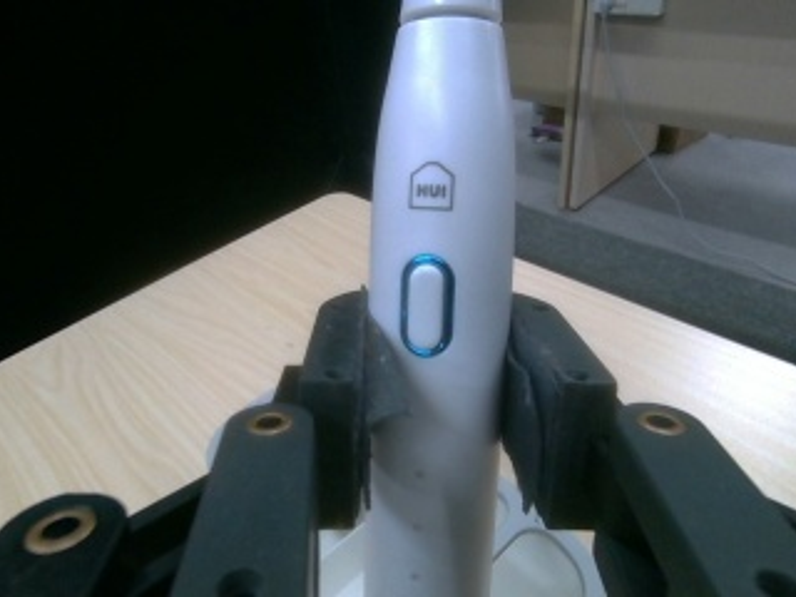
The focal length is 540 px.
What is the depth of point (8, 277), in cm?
76.5
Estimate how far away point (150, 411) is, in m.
0.394
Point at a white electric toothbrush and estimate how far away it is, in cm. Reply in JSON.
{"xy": [444, 187], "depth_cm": 8.2}
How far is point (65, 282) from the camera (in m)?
0.830
